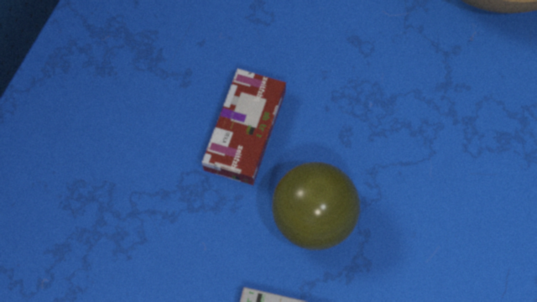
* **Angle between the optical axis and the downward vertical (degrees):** 23°
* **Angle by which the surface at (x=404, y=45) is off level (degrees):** 0°
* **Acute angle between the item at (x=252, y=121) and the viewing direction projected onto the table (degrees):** 17°
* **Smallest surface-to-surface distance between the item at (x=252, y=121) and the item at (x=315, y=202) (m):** 0.021 m
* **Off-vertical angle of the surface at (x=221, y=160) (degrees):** 90°
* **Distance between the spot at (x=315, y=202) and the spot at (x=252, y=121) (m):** 0.092 m
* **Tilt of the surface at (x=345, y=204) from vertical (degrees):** 51°
